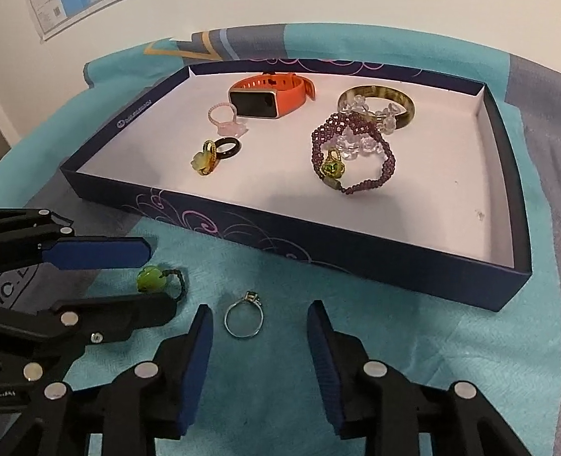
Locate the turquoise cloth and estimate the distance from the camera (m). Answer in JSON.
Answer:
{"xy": [358, 290], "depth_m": 0.133}

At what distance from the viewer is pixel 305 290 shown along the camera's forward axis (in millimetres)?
138

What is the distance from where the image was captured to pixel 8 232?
0.348 feet

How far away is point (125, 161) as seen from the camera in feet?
0.765

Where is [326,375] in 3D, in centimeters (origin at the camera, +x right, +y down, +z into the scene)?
(1.5, 4.6, 8.9)

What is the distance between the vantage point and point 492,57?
22.5 cm

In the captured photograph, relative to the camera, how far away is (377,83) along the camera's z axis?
0.236m

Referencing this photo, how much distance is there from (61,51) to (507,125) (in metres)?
0.810

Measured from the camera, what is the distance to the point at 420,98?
225mm

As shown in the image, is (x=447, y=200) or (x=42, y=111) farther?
(x=42, y=111)

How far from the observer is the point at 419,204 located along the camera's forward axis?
0.160m

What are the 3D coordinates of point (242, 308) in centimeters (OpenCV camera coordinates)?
(-1.7, 3.7, 13.7)

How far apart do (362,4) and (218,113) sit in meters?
0.203

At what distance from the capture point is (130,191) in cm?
16.6

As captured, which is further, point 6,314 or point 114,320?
point 114,320

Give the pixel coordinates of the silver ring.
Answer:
[242,316]

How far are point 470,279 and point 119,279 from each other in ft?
0.576

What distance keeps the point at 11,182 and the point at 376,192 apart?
15.99 inches

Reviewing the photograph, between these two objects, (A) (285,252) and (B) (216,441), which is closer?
(B) (216,441)
